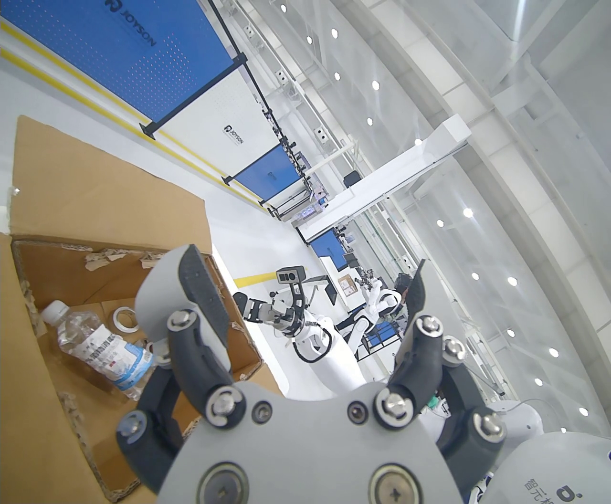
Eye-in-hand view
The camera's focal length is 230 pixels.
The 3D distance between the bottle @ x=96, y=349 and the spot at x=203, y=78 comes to 2.46 meters.
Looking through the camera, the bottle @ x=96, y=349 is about 0.28 meters away.
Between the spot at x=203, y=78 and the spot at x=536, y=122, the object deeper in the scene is the spot at x=536, y=122.
